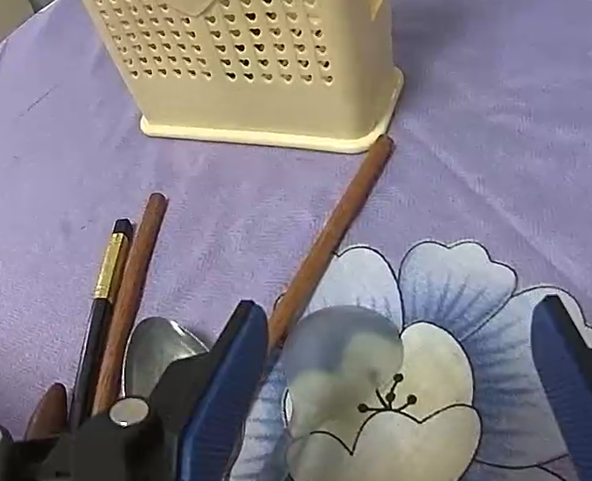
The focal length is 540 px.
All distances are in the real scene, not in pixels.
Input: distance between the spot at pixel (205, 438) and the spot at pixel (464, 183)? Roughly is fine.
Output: Around 153 mm.
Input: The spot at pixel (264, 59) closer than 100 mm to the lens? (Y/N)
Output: N.
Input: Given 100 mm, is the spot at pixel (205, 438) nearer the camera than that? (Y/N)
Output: Y.
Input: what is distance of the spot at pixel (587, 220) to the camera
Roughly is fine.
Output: Around 174 mm.
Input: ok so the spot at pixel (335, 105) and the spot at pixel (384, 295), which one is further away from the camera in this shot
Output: The spot at pixel (335, 105).
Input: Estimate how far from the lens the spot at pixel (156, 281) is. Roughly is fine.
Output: Around 211 mm.
